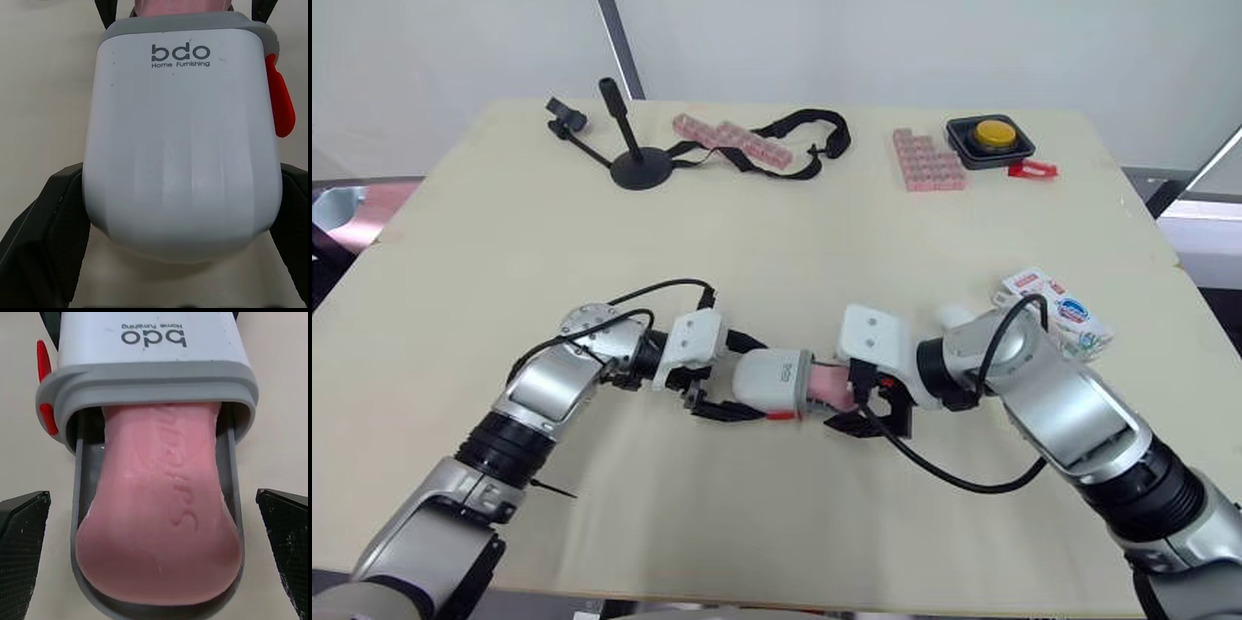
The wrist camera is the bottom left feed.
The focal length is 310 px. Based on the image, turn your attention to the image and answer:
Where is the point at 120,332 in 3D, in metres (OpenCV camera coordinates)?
(-0.012, -0.046, 0.108)

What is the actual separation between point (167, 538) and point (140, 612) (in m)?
0.030

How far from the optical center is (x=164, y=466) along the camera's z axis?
9.4 centimetres

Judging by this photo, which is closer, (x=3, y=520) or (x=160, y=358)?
(x=3, y=520)

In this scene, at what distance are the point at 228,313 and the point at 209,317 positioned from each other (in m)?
0.011

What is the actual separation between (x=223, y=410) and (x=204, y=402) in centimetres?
2.3

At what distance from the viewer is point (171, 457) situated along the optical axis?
95 millimetres

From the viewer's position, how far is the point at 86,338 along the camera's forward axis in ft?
0.346

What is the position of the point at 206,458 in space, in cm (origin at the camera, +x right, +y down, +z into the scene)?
(1.6, -0.2, 9.7)

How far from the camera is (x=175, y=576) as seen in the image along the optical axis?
87 mm

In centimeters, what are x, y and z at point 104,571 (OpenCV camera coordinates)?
(-1.4, 3.1, 8.8)

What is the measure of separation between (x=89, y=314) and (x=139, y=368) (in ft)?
0.106

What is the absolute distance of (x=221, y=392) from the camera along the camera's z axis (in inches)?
4.03

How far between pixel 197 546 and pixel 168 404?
0.149ft

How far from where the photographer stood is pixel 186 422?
0.101 metres

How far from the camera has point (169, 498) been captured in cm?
9.1

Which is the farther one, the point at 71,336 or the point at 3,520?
the point at 71,336

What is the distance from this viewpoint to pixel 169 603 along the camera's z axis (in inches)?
3.65

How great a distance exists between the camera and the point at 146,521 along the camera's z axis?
87 millimetres
